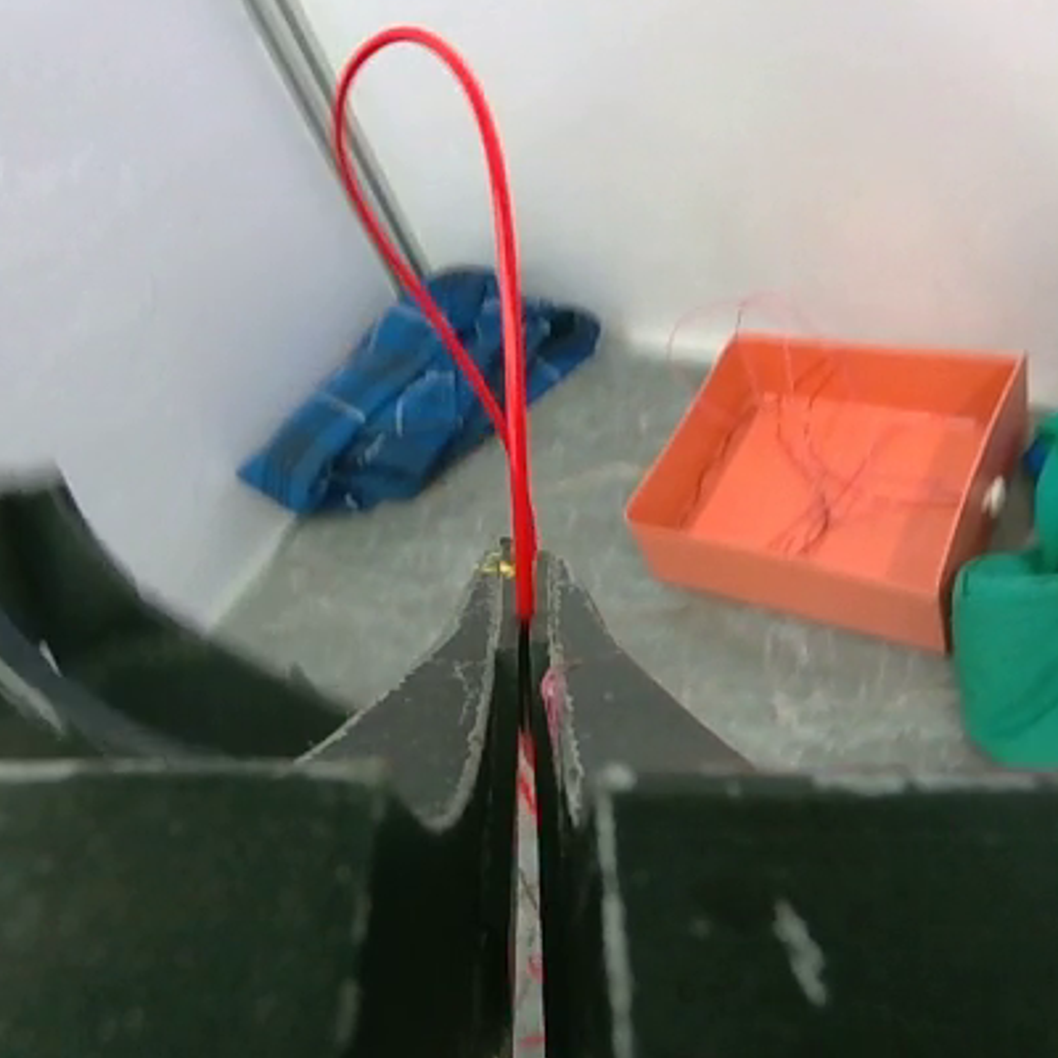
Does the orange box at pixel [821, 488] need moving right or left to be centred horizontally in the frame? Left.
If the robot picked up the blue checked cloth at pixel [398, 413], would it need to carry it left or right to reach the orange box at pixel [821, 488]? Right.
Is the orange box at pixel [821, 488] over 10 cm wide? Yes.
